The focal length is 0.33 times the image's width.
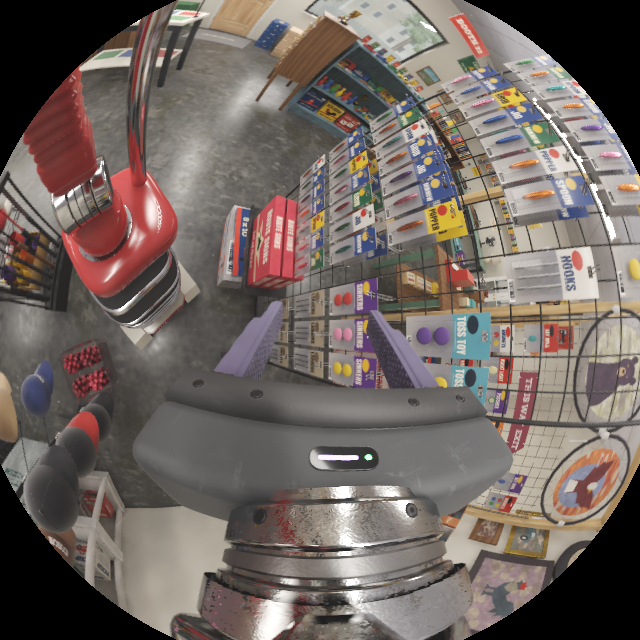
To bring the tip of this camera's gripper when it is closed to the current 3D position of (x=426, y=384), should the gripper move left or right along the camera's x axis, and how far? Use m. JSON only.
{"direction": "right", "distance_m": 0.050}

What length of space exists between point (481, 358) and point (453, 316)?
10.4 centimetres

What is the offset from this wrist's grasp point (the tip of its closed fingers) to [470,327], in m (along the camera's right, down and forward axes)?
(0.288, 0.017, 0.131)

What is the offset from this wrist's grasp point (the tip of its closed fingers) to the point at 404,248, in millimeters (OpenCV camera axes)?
(210, -179, 280)

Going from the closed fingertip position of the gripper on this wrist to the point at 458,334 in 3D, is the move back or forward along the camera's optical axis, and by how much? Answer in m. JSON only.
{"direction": "forward", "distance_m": 0.152}

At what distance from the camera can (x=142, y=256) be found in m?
0.394

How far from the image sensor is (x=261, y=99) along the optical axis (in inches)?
54.23

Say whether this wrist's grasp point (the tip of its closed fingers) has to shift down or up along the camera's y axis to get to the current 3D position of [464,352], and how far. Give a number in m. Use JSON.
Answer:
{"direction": "down", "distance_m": 0.067}

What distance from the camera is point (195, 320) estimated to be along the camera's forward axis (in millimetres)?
1179

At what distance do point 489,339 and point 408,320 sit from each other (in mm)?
196

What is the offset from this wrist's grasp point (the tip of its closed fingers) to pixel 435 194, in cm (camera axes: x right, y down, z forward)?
(24.6, -27.1, 14.8)

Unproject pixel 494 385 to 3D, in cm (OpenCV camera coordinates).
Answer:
(369.8, 138.8, 325.1)

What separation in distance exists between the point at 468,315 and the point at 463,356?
8.2 centimetres

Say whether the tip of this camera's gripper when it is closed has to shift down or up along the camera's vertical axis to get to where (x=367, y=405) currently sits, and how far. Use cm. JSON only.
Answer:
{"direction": "down", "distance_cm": 3.3}

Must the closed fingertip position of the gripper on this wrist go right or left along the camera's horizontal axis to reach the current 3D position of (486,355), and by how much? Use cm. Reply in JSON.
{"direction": "right", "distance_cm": 30.8}

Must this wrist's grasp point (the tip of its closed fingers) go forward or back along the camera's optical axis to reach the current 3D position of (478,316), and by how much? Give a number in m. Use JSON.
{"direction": "forward", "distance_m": 0.118}

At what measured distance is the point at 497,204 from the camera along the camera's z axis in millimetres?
3084

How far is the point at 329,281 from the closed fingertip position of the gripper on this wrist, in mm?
1702

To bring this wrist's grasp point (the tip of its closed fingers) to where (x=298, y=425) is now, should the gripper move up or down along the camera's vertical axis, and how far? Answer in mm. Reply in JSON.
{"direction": "down", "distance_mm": 36}

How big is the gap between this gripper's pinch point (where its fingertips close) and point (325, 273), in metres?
1.691
